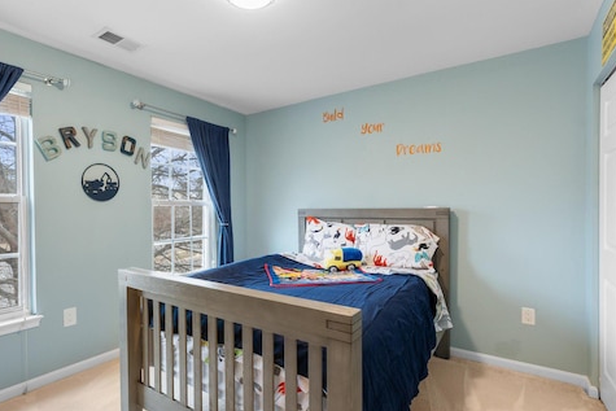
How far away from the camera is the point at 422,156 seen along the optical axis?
2.95 meters

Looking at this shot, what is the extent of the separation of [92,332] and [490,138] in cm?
325

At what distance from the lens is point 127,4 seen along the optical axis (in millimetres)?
1774

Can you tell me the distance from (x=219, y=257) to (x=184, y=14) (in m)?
2.25

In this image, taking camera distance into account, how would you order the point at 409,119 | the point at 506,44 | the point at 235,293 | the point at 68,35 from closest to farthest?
the point at 235,293
the point at 68,35
the point at 506,44
the point at 409,119

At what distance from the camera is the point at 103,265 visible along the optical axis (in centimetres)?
241

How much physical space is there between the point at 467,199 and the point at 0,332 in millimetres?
3267

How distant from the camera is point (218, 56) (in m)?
2.44

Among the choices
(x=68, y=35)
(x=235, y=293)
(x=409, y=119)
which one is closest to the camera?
(x=235, y=293)

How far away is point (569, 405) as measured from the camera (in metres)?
2.16

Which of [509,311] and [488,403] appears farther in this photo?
[509,311]

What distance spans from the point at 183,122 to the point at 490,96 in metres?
2.51

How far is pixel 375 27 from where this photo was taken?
2167 millimetres

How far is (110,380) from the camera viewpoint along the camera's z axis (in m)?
2.14

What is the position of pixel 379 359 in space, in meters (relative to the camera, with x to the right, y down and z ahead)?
(0.26, 0.59, 1.34)

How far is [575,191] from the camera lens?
246 centimetres

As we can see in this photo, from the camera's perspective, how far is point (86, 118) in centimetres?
232

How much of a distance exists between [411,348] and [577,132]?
185 centimetres

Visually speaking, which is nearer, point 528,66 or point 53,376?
point 53,376

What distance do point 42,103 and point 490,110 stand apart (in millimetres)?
3121

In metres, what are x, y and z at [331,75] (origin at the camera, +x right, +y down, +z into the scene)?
(0.17, -1.06, 2.89)

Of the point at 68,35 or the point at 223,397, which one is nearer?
the point at 223,397

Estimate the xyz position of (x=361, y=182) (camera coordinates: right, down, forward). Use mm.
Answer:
(457, -206, 3202)
